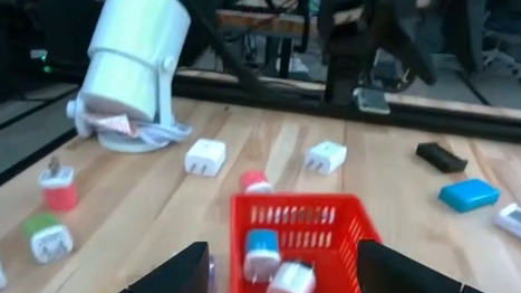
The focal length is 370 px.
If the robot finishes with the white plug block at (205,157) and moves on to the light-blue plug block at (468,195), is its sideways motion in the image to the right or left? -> Right
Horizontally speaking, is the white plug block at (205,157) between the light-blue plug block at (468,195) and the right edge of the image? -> No
